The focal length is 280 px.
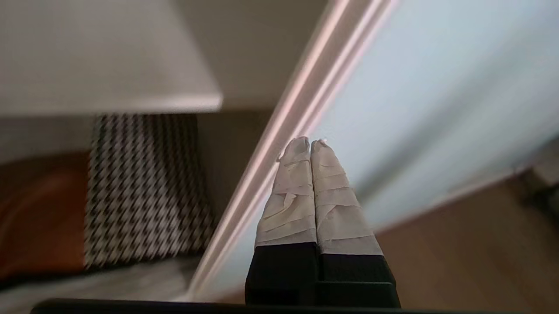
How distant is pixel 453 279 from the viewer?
3.420 ft

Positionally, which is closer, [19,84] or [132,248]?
[19,84]

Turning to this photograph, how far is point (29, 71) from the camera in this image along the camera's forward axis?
0.795 feet

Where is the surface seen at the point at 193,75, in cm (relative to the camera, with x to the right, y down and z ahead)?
(-9.7, -9.6, 31.8)

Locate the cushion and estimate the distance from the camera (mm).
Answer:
(143, 187), 584 mm

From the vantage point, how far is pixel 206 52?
1.157 ft

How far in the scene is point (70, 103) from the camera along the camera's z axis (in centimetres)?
24.1

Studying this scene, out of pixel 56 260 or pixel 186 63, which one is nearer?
pixel 186 63

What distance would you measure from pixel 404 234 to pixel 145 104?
106.4cm

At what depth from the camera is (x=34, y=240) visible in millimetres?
468

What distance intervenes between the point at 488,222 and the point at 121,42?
4.696 ft

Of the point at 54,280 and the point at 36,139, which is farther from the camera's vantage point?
the point at 36,139

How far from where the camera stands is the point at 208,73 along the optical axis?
0.33 metres

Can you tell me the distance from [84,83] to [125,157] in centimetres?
39.8

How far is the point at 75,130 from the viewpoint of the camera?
0.65 m

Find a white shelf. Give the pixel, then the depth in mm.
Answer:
[108, 87], 262 mm

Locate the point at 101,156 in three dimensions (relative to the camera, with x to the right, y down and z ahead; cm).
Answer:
(-38.3, -0.9, 60.5)

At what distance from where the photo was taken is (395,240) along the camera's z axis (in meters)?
1.05

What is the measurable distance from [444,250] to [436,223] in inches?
4.66
